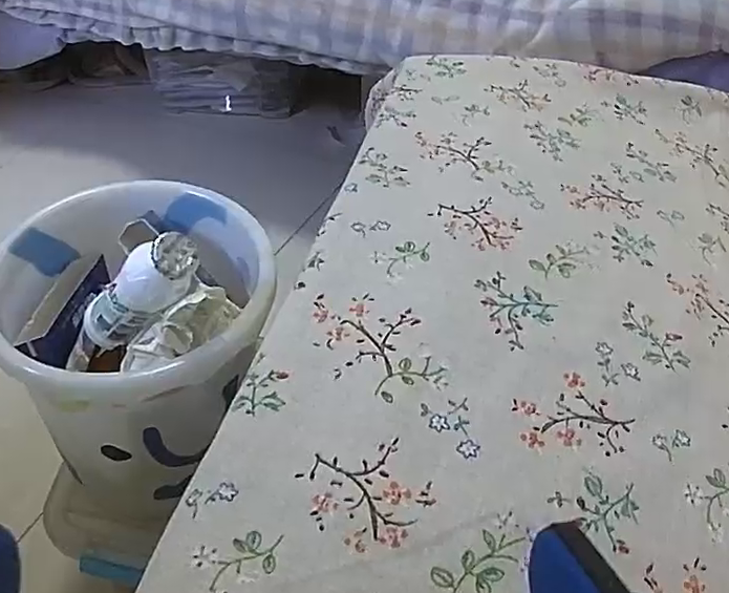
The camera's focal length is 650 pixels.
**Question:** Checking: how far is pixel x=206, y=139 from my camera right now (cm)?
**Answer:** 108.2 cm from the camera.

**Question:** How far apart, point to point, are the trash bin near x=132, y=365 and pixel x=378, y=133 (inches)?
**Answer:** Around 10.2 in, point to point.

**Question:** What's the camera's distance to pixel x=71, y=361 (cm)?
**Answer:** It's roughly 38.1 cm from the lens.

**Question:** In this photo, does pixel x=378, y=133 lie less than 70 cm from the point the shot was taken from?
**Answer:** Yes.

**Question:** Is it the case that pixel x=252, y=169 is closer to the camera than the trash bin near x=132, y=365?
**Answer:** No.

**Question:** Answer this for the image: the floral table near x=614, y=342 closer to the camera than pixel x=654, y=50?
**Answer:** Yes.

